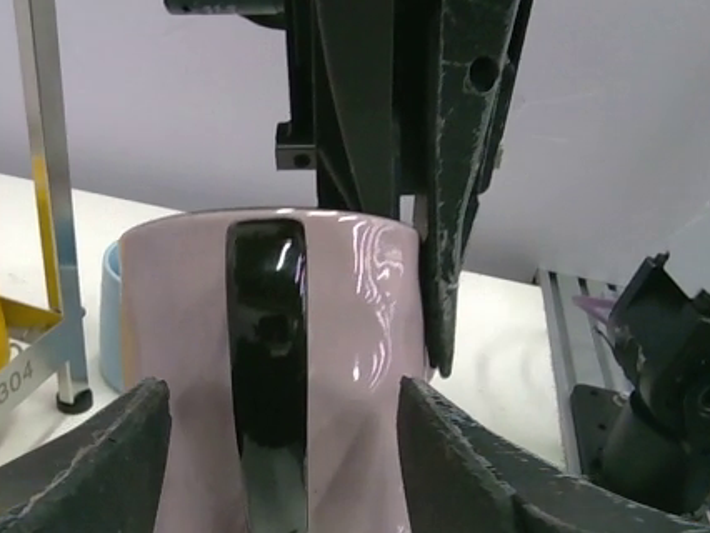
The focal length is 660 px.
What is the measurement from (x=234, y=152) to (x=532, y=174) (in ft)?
1.00

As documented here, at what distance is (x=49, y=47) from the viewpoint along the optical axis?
0.31 m

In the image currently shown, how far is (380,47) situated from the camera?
0.17m

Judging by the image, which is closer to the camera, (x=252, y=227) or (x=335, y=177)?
(x=252, y=227)

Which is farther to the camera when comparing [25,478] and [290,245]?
[290,245]

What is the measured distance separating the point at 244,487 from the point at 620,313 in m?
0.32

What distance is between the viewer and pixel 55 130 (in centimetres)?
32.9

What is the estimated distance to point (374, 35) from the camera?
6.85 inches

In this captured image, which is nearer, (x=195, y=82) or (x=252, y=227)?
(x=252, y=227)

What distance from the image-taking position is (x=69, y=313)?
1.227 ft

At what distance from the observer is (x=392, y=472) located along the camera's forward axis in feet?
0.52

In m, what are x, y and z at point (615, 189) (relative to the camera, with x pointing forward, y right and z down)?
(0.657, 0.246, -0.073)

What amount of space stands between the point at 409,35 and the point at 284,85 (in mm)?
497

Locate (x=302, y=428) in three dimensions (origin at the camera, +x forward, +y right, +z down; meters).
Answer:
(0.131, -0.011, 0.033)

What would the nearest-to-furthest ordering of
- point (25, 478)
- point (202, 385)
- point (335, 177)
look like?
1. point (25, 478)
2. point (202, 385)
3. point (335, 177)

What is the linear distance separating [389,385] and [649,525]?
0.301ft

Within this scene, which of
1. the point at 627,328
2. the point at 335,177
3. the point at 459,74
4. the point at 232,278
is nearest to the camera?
the point at 232,278

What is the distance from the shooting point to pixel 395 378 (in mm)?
161

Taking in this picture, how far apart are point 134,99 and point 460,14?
592 mm

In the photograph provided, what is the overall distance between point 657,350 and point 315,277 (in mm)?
270

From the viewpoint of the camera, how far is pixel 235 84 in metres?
0.67

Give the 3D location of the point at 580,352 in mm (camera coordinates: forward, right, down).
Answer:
(568, 189, 73)

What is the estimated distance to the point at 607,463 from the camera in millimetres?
414
